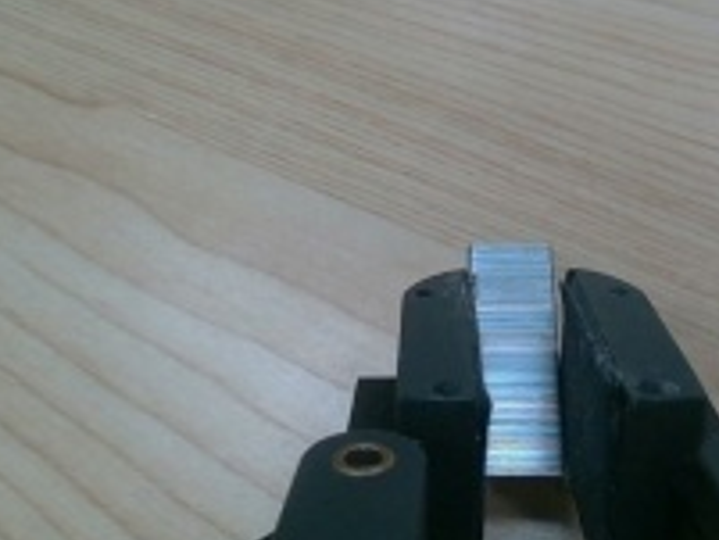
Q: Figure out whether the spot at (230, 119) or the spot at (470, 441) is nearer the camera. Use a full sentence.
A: Between the spot at (470, 441) and the spot at (230, 119), the one that comes first in depth is the spot at (470, 441).
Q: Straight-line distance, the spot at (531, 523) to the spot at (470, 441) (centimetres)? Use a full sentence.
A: Measured point to point, the spot at (531, 523) and the spot at (470, 441) are 2.9cm apart.
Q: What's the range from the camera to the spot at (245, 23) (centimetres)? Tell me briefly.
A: The spot at (245, 23) appears at a camera distance of 17.5cm.
